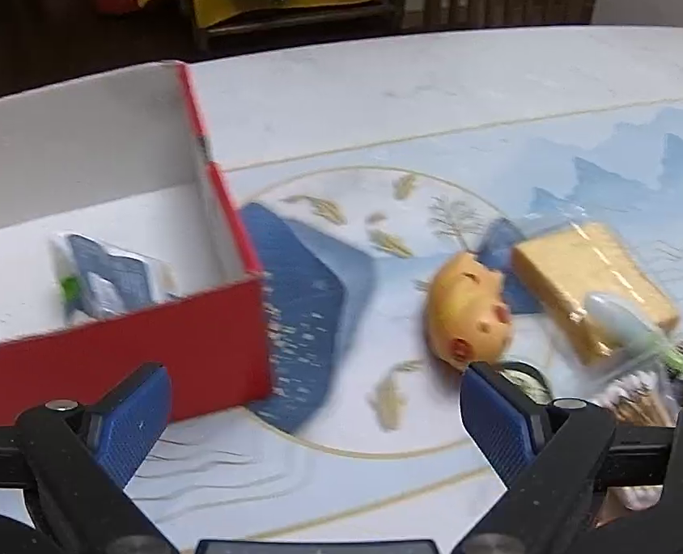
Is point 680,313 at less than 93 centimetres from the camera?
yes

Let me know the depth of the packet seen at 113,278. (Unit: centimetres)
Roughly 33.6 centimetres.

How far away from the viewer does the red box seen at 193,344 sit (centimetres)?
Somewhere near 27.6 centimetres.

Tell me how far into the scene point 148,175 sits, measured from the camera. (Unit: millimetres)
It's 438 millimetres away.

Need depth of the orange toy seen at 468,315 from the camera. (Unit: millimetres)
About 324 millimetres.

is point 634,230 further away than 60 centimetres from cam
no

